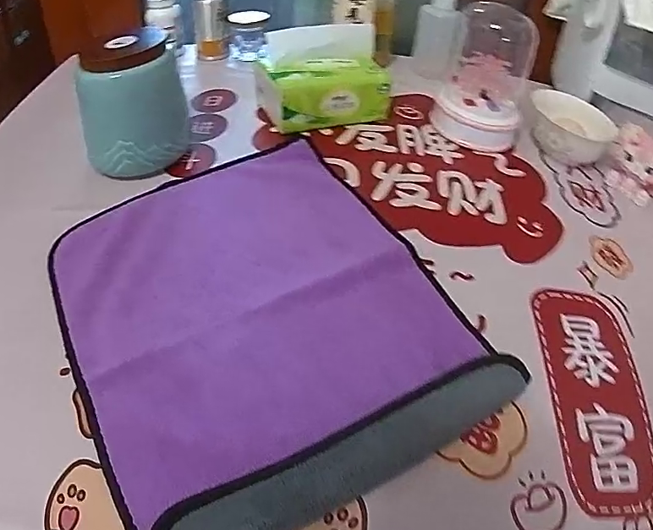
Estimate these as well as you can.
**Question:** Which of these two is further from the camera: the point at (x=380, y=207), the point at (x=216, y=60)?
**Answer:** The point at (x=216, y=60)

**Question:** Which of these two is further from the camera: the point at (x=227, y=253), the point at (x=497, y=206)?
**Answer:** The point at (x=497, y=206)

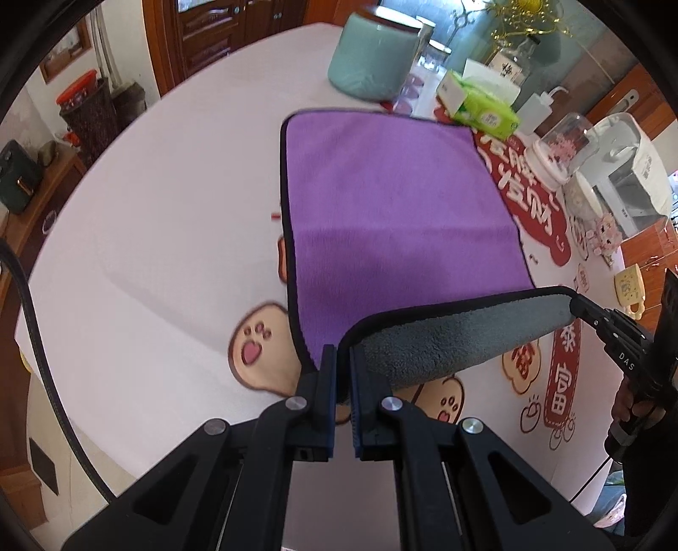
**Question:** Which of these two is further from the camera: the point at (x=231, y=277), the point at (x=443, y=202)?
**Answer:** The point at (x=443, y=202)

**Question:** Which of these two is further from the camera: the point at (x=525, y=126), the point at (x=503, y=378)?
**Answer:** The point at (x=525, y=126)

